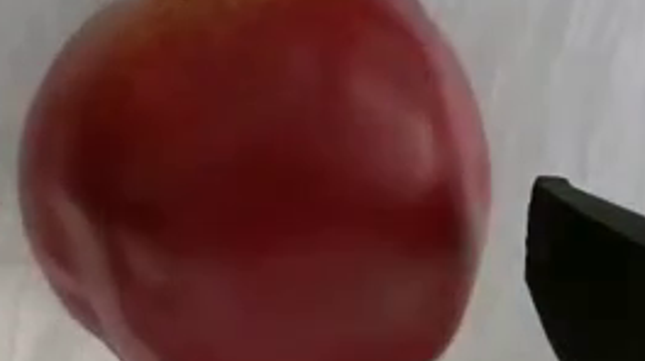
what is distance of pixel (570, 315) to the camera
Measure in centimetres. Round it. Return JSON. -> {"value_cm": 10}
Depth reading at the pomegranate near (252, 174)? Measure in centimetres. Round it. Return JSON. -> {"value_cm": 11}
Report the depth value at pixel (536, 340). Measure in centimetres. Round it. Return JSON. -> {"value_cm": 20}
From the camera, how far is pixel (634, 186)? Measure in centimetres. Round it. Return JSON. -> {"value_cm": 20}
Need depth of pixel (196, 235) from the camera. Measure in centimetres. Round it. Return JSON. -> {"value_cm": 12}
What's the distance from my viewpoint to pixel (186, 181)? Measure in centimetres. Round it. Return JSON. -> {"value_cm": 11}
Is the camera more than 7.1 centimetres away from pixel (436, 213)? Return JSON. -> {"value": true}
